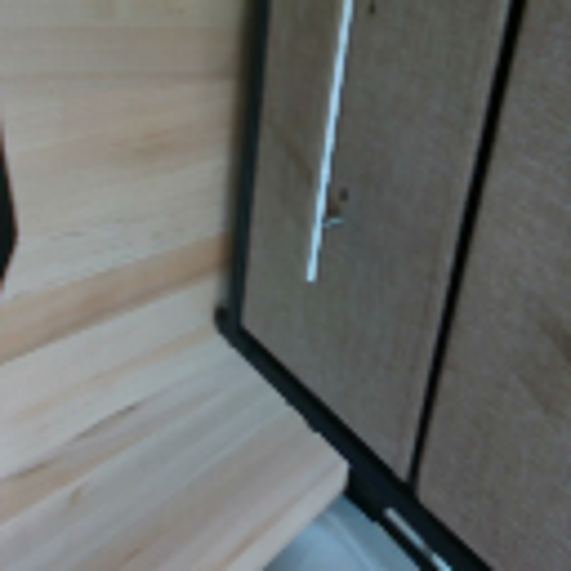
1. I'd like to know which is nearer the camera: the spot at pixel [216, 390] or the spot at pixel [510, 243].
From the camera's viewpoint, the closer of the spot at pixel [216, 390] and the spot at pixel [510, 243] is the spot at pixel [510, 243].
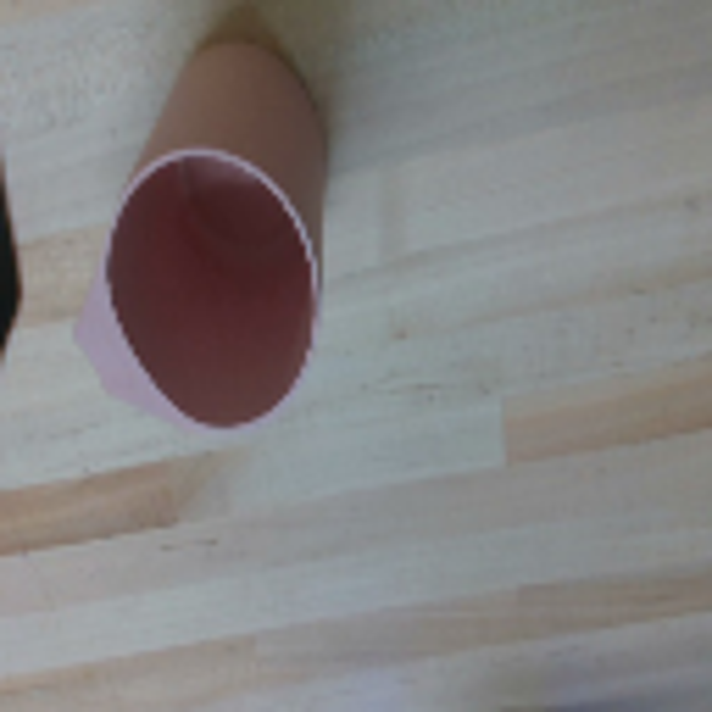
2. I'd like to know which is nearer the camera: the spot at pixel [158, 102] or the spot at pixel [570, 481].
From the camera's viewpoint, the closer of the spot at pixel [158, 102] and the spot at pixel [570, 481] is the spot at pixel [158, 102].
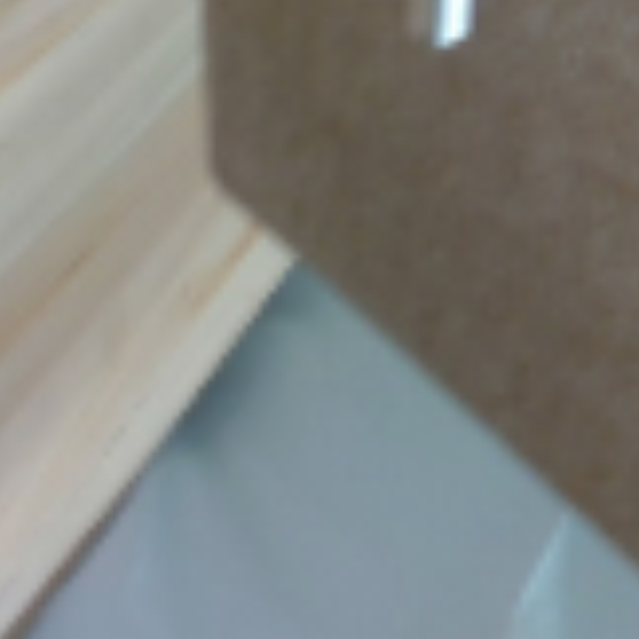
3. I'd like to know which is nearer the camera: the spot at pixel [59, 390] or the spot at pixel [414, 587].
From the camera's viewpoint, the closer of the spot at pixel [59, 390] and the spot at pixel [414, 587] is the spot at pixel [59, 390].
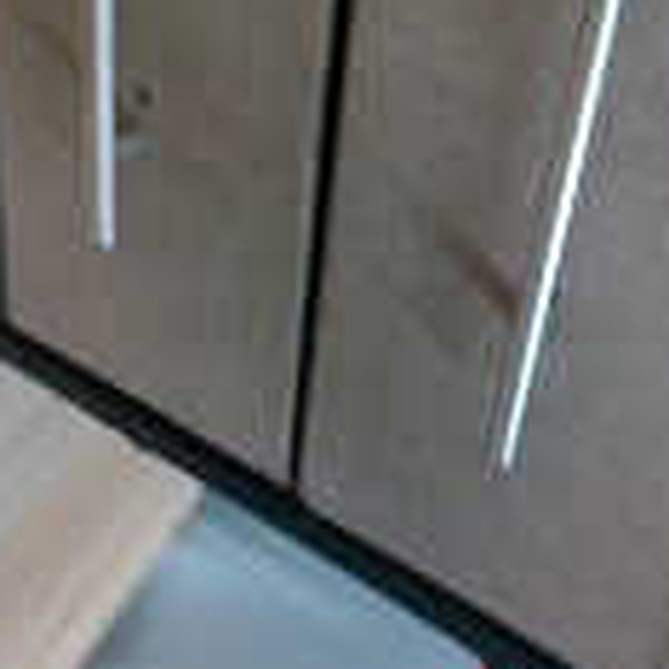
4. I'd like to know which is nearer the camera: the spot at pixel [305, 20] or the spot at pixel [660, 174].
From the camera's viewpoint, the closer of the spot at pixel [305, 20] and the spot at pixel [660, 174] is the spot at pixel [660, 174].
